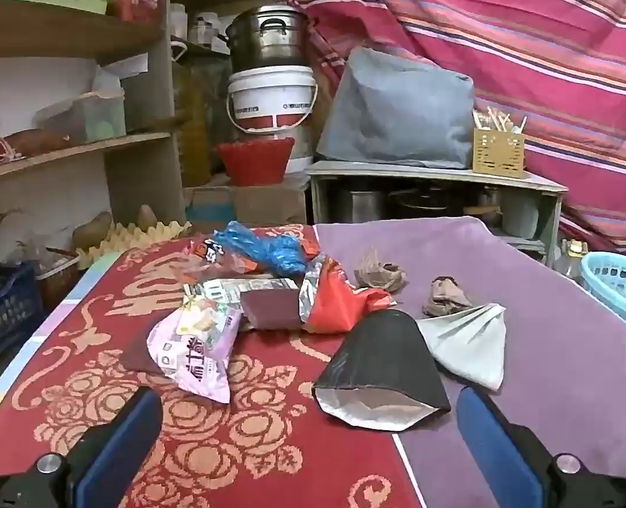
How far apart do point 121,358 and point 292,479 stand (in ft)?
0.696

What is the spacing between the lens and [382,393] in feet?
0.667

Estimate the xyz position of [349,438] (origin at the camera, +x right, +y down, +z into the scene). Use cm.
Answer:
(2.5, 12.0, 21.0)

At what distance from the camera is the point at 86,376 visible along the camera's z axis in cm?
26.9

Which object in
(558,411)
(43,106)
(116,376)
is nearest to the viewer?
(558,411)

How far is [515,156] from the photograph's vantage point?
2.846 ft

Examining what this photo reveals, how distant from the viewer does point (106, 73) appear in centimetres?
78.4

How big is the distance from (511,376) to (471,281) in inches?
7.30

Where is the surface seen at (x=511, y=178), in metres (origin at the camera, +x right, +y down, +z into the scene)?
(0.550, -0.222, 0.870)

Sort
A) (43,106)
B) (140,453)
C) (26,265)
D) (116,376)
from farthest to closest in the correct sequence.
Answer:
(43,106) → (26,265) → (116,376) → (140,453)

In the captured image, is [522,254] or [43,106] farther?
[43,106]

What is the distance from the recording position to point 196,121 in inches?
41.80

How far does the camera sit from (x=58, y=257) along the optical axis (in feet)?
1.917

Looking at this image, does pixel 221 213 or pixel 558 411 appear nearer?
pixel 558 411

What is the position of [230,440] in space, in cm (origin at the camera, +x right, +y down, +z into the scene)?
(-5.5, 12.3, 21.1)

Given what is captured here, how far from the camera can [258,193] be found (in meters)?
0.913

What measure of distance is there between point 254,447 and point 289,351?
110 mm

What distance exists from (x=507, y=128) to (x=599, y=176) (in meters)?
0.622

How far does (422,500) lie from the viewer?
159mm

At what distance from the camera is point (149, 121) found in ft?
2.812

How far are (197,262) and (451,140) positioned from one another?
31.32 inches

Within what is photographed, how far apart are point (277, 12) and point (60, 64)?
0.682 meters

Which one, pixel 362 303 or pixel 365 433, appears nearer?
pixel 365 433
